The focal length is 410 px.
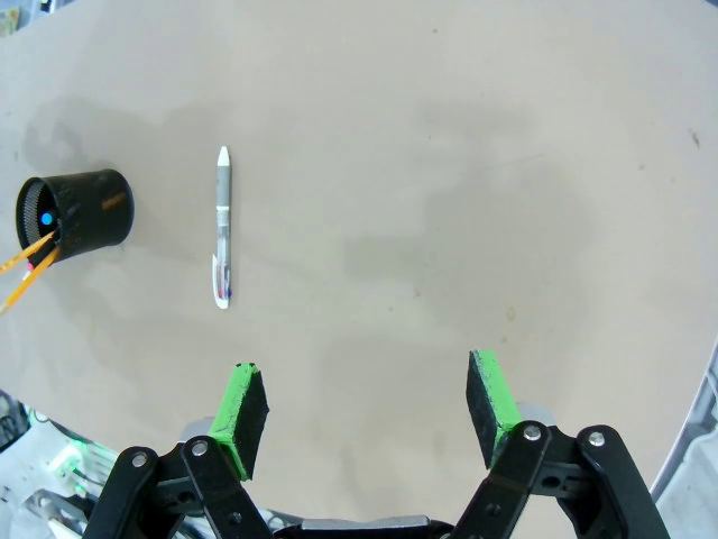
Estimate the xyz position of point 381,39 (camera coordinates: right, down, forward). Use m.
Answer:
(0.017, -0.186, 0.281)

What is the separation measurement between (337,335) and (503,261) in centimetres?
15.3

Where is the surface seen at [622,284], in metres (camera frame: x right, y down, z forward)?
(0.219, 0.006, 0.292)

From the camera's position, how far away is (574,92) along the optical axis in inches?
10.33

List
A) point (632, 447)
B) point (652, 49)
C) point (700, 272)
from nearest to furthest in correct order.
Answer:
point (652, 49) < point (700, 272) < point (632, 447)

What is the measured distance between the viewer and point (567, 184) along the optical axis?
0.926 feet

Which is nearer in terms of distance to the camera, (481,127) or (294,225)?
(481,127)

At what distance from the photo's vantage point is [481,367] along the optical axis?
0.124 m

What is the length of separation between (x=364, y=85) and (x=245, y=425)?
0.267 meters

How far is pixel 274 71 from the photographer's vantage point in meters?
0.302

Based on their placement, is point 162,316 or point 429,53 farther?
point 162,316

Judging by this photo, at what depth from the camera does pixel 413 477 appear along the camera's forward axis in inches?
14.89

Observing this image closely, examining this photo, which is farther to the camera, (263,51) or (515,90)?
(263,51)

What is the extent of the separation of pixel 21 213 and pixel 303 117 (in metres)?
0.279

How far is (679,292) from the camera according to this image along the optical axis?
0.921 ft

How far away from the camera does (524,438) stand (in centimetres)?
9.0

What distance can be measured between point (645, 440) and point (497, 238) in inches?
10.71

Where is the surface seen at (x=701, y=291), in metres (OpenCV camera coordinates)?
(0.310, 0.012, 0.275)

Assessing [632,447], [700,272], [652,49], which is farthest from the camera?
[632,447]

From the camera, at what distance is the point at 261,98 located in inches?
12.20

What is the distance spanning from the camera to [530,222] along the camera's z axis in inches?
11.65

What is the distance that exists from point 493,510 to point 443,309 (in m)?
0.261

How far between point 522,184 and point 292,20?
0.230 meters
